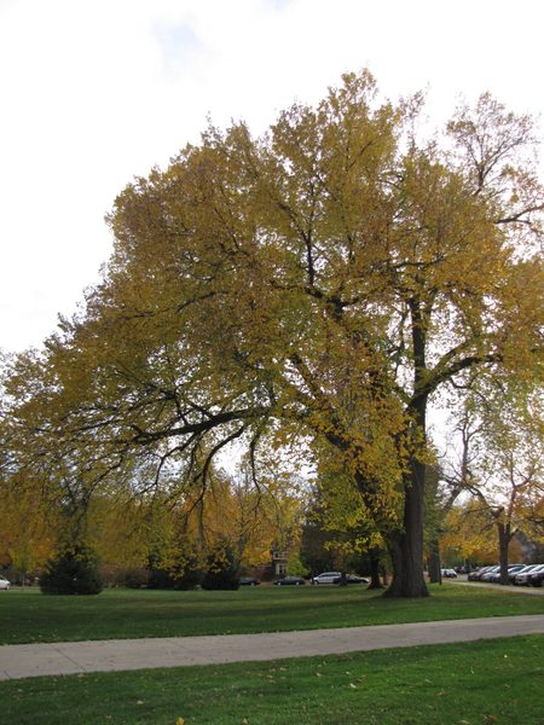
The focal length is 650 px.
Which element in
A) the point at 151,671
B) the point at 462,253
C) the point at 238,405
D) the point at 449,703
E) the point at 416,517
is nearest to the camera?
the point at 449,703

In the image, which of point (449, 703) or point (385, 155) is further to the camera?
point (385, 155)

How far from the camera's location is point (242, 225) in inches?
600

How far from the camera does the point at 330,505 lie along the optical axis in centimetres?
1809

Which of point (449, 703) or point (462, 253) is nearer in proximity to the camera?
point (449, 703)

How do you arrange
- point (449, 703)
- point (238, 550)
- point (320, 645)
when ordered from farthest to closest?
point (238, 550), point (320, 645), point (449, 703)

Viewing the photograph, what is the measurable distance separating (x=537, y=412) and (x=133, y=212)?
12.1m

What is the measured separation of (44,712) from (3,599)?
21.9m

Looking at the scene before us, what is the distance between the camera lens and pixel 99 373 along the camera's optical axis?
1575 centimetres

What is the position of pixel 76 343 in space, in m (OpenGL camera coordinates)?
(-4.72, 0.45, -15.71)

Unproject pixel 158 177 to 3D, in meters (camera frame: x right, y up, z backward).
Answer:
(-2.79, 4.58, -16.06)

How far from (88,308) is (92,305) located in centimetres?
20

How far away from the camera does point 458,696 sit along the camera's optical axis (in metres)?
7.21

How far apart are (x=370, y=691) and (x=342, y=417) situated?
6397 mm

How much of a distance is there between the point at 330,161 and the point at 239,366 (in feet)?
18.0

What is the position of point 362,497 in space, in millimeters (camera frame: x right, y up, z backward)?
(2430, -3637, -17547)

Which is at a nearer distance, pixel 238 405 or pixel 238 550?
pixel 238 405

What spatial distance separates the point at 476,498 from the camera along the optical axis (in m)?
43.1

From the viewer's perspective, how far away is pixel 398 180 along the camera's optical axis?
19.0 meters

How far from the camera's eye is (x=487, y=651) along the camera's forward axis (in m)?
10.2

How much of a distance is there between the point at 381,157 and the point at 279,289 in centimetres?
507

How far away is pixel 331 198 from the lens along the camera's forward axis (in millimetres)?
15766

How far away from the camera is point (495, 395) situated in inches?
736
